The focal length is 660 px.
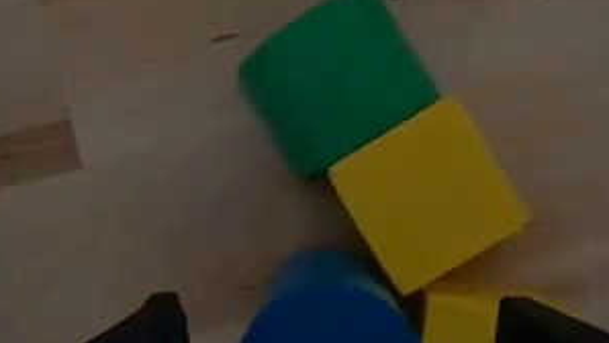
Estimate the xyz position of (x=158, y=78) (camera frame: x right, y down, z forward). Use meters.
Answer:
(-0.033, -0.021, 0.152)

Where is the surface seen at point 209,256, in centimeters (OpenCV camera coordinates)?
(-2.2, 2.0, 15.2)

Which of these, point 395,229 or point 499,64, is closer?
point 395,229

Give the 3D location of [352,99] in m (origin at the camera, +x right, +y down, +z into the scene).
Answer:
(0.009, -0.014, 0.128)

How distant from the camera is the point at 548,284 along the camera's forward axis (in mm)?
149

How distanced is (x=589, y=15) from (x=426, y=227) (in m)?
0.066

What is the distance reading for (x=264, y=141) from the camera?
15.1 cm

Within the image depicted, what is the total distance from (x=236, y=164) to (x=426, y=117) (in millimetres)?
49

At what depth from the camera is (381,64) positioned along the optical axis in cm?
12.8

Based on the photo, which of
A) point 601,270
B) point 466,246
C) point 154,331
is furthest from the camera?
point 601,270

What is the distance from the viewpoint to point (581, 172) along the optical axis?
148 mm

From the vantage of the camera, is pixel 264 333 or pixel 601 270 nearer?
pixel 264 333

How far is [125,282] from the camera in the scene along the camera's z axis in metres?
0.153

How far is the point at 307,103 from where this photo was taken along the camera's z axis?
13.0cm

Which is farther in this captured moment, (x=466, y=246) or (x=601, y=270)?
(x=601, y=270)

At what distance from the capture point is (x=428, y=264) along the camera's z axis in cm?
11.9

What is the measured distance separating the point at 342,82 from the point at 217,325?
6.4 centimetres

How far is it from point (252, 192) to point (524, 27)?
0.070 meters

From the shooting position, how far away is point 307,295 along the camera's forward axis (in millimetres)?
97

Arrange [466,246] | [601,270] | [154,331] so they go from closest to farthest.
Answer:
[154,331] → [466,246] → [601,270]

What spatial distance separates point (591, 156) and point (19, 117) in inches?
5.13

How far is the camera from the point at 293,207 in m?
0.151

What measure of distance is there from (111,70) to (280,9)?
0.041m
